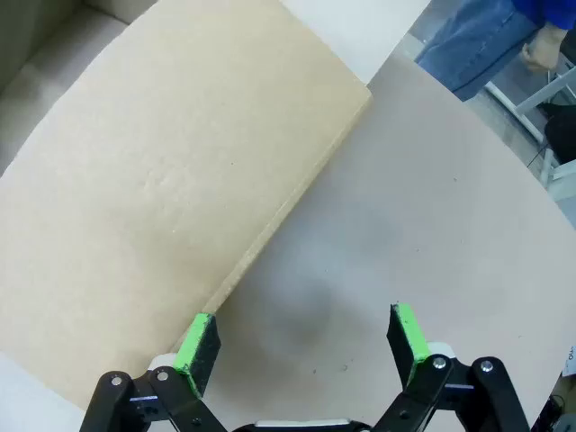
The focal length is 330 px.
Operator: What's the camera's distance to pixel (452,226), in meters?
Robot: 0.284 meters.
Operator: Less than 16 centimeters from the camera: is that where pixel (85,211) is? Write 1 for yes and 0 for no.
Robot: 1
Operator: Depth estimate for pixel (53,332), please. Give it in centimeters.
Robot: 11.8 centimeters.
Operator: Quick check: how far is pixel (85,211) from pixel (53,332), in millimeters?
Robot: 60 millimeters.
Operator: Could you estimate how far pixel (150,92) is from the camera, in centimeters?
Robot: 12.9 centimeters.
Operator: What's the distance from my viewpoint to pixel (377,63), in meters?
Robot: 0.183 meters.
